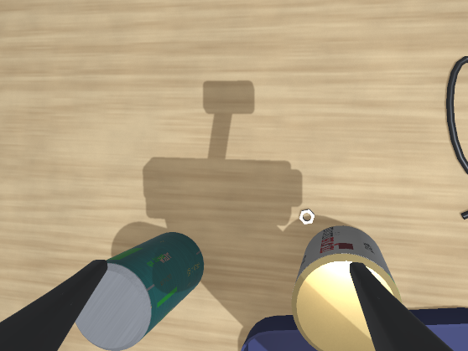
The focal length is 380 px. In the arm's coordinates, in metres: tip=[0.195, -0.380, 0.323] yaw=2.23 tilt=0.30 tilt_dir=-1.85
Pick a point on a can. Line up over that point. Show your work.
Can: pixel (335, 293)
Where the gripper would land: (294, 195)
Gap right in the picture ≈ 0.040 m
Gap up in the picture ≈ -0.053 m
Picture right, in the arm's axes = (cos(yaw), sin(yaw)) = (cos(2.23), sin(2.23)) = (-0.612, 0.790)
Picture up, in the arm's axes = (-sin(yaw), cos(yaw)) = (-0.790, -0.612)
Move = gap right * picture right + gap up * picture up = 0.040 * (-0.612, 0.790) + (-0.053) * (-0.790, -0.612) = (0.017, 0.064) m
Target = tip + move = (0.195, -0.380) + (0.017, 0.064) = (0.212, -0.316) m
Length of the move = sqrt(0.017^2 + 0.064^2) = 0.066 m
Lined up already (within 0.02 m)? 0.066 >= 0.02, so no
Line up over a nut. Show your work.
Nut: pixel (304, 220)
Where the gripper would land: (294, 195)
Gap right in the picture ≈ 0.011 m
Gap up in the picture ≈ -0.023 m
Picture right, in the arm's axes = (cos(yaw), sin(yaw)) = (cos(2.23), sin(2.23)) = (-0.612, 0.790)
Picture up, in the arm's axes = (-sin(yaw), cos(yaw)) = (-0.790, -0.612)
Move = gap right * picture right + gap up * picture up = 0.011 * (-0.612, 0.790) + (-0.023) * (-0.790, -0.612) = (0.011, 0.023) m
Target = tip + move = (0.195, -0.380) + (0.011, 0.023) = (0.206, -0.357) m
Length of the move = sqrt(0.011^2 + 0.023^2) = 0.025 m
Lined up already (within 0.02 m)? 0.025 >= 0.02, so no
